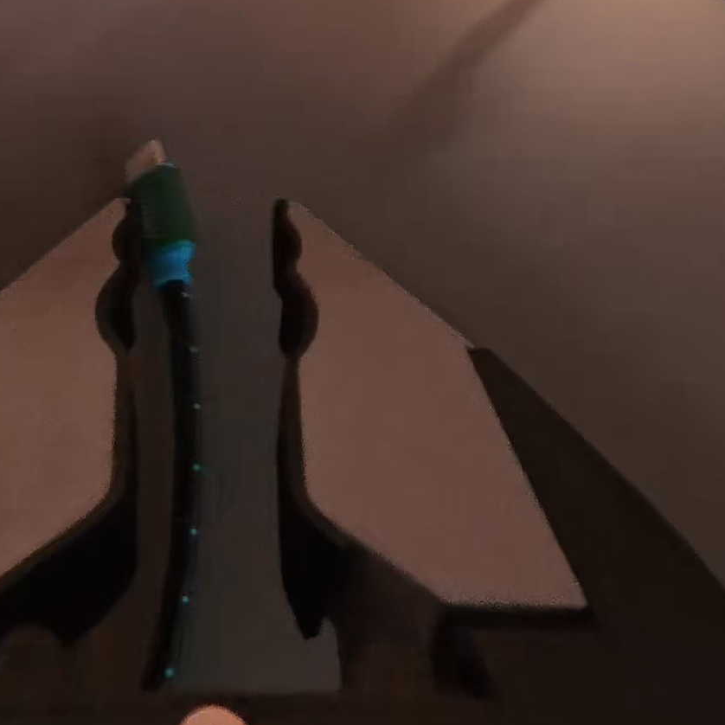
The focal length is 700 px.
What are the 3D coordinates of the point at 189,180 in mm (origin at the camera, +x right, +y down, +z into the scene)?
(-53, -55, 195)

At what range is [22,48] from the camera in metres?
0.20

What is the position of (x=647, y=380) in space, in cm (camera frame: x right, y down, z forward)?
(6.8, 0.2, 20.2)

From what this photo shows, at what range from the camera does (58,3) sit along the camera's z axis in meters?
0.20

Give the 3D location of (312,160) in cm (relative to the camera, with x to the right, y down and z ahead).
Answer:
(-1.7, -6.1, 20.4)

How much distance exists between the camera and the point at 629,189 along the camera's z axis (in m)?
0.22

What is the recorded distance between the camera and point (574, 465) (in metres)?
0.09

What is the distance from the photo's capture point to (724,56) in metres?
0.24

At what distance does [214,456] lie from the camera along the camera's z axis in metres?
0.18

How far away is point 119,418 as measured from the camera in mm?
80

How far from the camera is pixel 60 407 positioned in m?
0.08

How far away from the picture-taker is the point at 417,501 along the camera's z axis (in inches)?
3.11
